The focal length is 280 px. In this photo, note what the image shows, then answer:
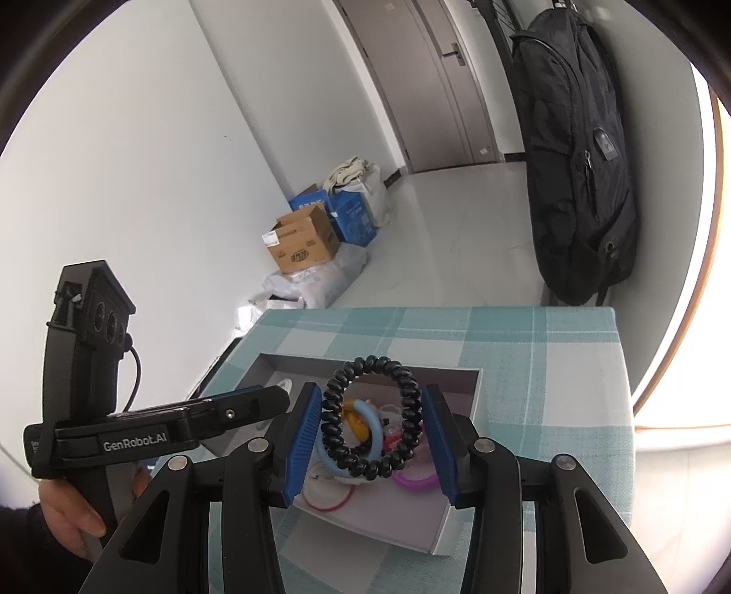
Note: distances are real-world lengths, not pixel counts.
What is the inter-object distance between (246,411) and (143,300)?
98.6cm

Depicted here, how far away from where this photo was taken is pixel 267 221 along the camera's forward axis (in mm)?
1207

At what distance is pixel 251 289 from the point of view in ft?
3.818

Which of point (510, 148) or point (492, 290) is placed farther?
point (510, 148)

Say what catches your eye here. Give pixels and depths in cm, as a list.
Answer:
- grey door (439, 82): 158.9 cm

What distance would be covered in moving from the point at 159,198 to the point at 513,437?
3.903ft

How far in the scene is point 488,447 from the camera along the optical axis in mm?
72

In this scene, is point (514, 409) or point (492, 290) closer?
point (514, 409)

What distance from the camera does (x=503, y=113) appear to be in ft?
5.148

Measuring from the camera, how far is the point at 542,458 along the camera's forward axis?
13.7 centimetres

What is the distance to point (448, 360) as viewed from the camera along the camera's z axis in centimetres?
23.0

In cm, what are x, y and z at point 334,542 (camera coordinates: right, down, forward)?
(-2.5, 14.8, 14.2)

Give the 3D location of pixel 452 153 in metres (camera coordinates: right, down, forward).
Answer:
(0.674, -1.386, 2.020)

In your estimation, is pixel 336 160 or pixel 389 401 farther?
pixel 336 160

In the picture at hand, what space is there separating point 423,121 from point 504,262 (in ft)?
5.616

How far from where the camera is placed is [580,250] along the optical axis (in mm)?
294

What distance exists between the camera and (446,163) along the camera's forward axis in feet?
6.946

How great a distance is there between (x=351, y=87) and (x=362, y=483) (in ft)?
7.913
